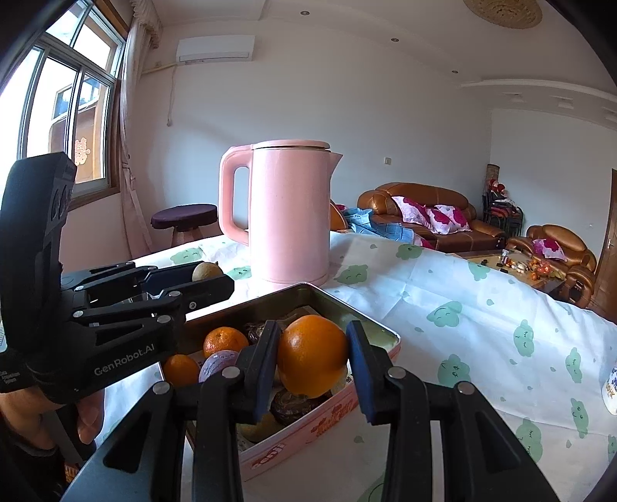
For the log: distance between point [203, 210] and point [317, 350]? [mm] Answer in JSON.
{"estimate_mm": 2035}

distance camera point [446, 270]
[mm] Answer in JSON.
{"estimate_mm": 354}

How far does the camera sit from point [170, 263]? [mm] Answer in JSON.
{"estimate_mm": 387}

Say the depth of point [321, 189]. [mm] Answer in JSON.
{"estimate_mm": 336}

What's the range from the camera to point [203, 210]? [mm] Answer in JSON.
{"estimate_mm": 1837}

